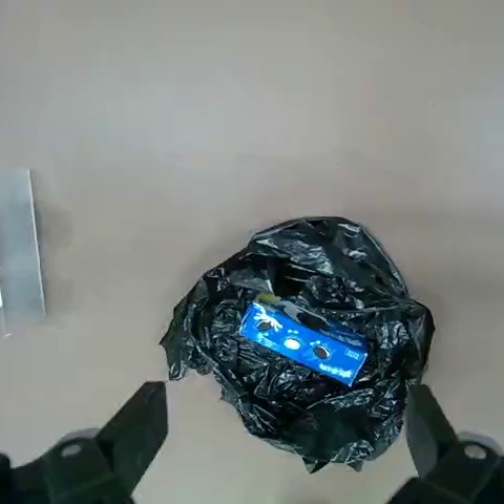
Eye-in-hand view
Depth estimate for the black bag located at [321, 263], please.
504 mm

With the gripper opened to 30 mm, will the blue box located at [328, 349] fit between the fingers?
Nope

Compute the real length of the blue box located at [328, 349].
177 mm

